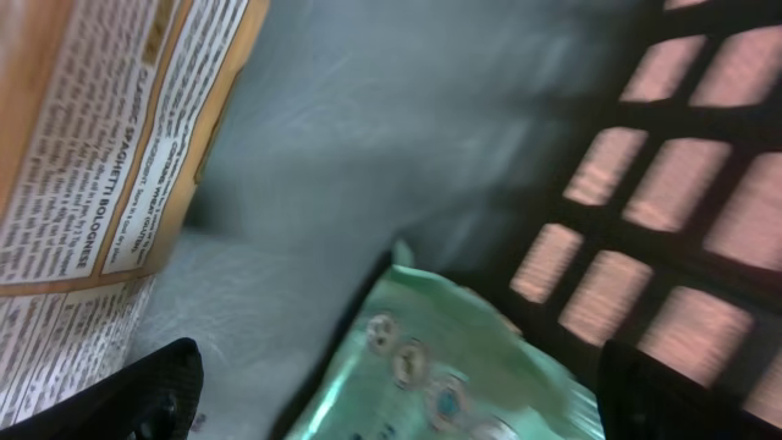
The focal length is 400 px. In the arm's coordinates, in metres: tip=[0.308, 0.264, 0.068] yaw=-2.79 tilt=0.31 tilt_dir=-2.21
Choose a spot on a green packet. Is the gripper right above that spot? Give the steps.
Green packet: pixel (430, 359)
Spot straight below the gripper: (352, 274)
Gap right in the picture: about 0.017 m
Gap up in the picture: about -0.013 m
Picture right, in the arm's axes = (cos(yaw), sin(yaw)) = (cos(-2.79), sin(-2.79)) = (-0.939, -0.344)
Picture up, in the arm's axes = (-sin(yaw), cos(yaw)) = (0.344, -0.939)
Move = gap right * picture right + gap up * picture up = 0.017 * (-0.939, -0.344) + (-0.013) * (0.344, -0.939) = (-0.020, 0.006) m
New position = tip + move = (0.308, 0.264) + (-0.020, 0.006) = (0.288, 0.270) m
Length of the move = sqrt((-0.020)^2 + 0.006^2) = 0.021 m
Lined up (within 0.02 m)? 0.021 >= 0.02, so no
